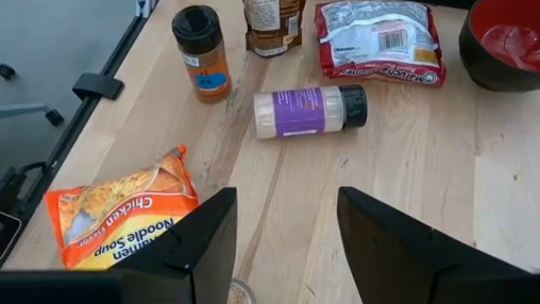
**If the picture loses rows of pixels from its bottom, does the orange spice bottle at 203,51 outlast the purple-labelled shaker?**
yes

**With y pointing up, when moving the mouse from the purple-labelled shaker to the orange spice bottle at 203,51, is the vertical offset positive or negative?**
positive

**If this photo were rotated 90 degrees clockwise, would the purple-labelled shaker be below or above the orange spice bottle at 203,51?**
below

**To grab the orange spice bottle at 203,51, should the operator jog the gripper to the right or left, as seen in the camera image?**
left

